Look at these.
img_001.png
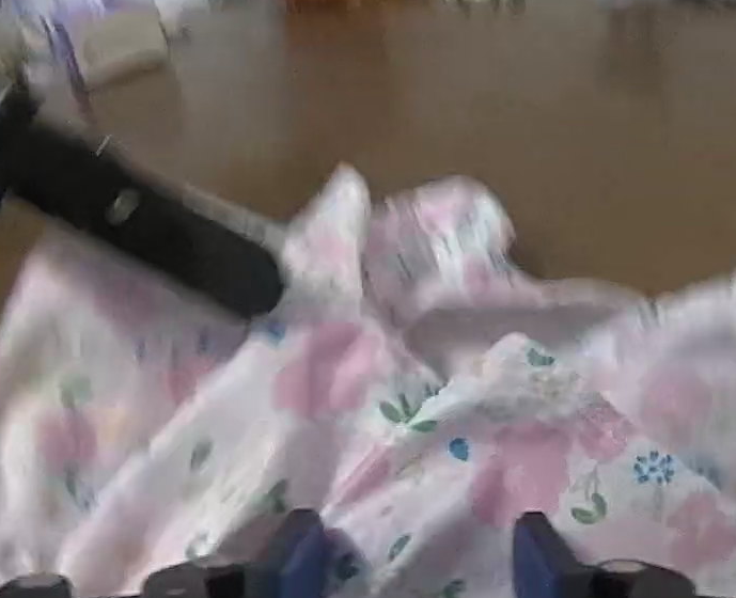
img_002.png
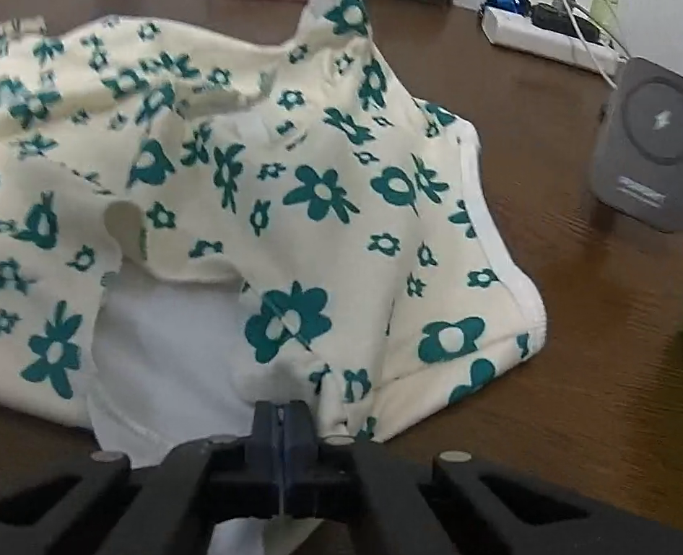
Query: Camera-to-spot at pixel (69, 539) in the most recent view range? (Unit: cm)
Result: 5.8 cm
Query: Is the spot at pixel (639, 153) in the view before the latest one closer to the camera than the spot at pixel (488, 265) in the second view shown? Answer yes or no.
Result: no
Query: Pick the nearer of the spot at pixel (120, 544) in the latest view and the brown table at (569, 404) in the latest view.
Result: the spot at pixel (120, 544) in the latest view
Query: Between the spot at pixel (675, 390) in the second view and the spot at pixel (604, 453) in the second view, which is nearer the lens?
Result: the spot at pixel (604, 453) in the second view
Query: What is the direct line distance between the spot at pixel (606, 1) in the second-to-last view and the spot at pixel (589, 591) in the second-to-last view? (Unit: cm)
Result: 70.8 cm
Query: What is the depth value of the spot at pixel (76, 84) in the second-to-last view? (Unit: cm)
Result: 77.4 cm
